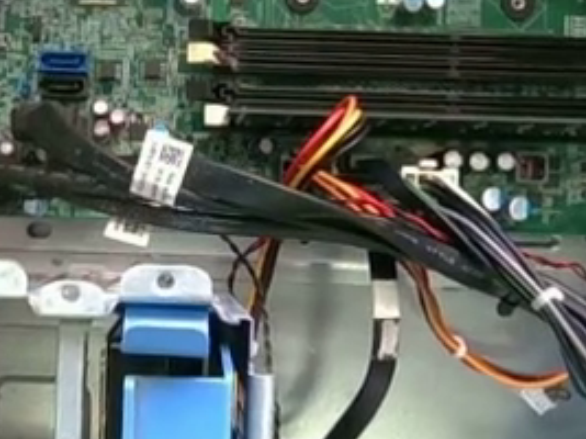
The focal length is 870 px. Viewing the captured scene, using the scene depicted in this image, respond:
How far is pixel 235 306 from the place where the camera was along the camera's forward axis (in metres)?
0.19

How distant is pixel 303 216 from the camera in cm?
24.0

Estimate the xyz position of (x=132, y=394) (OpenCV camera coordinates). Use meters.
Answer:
(-0.030, 0.033, 0.162)

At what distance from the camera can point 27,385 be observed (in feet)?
1.01

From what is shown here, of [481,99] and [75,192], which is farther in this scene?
[481,99]

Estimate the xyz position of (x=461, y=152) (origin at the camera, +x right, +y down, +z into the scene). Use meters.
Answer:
(0.056, -0.023, 0.313)

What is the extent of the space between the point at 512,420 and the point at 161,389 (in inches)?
8.13

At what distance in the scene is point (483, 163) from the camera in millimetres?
310

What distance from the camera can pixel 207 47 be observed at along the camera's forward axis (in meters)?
0.29

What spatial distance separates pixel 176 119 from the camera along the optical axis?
30.5 cm

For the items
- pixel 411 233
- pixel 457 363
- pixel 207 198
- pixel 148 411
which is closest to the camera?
pixel 148 411

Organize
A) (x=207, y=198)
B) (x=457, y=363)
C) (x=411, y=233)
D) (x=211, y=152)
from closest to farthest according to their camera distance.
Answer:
(x=207, y=198) < (x=411, y=233) < (x=211, y=152) < (x=457, y=363)

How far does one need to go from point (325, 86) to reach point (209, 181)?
0.279 ft

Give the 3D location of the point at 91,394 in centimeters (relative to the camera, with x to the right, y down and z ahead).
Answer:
(-4.0, 3.5, 16.9)

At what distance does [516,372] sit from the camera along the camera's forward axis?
0.32 meters

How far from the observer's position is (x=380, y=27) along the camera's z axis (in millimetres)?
315

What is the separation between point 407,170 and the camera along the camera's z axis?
28.9 centimetres

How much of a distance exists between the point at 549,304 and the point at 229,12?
0.473 feet

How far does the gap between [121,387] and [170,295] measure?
0.068ft

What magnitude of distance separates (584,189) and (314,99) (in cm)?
10.1

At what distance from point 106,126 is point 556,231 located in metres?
0.16

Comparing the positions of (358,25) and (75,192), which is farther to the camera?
(358,25)
